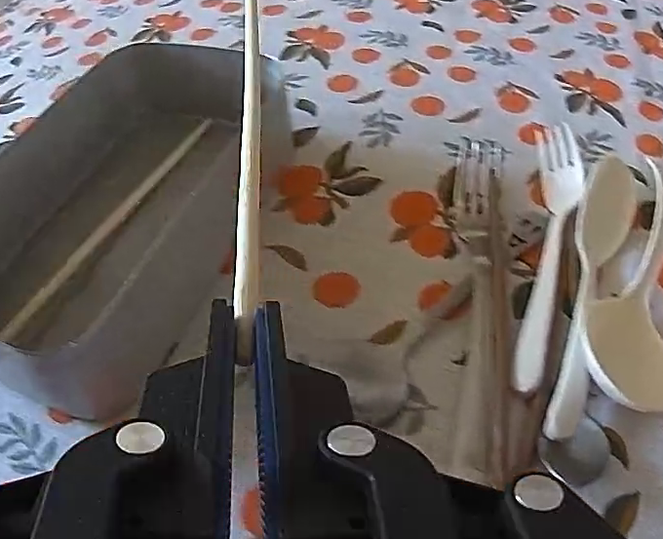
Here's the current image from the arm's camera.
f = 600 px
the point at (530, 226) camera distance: 290 mm
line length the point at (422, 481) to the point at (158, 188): 279 mm
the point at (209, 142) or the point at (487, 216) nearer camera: the point at (487, 216)
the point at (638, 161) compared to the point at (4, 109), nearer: the point at (638, 161)
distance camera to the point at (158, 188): 323 mm
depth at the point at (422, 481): 77 mm
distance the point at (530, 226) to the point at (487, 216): 23 mm
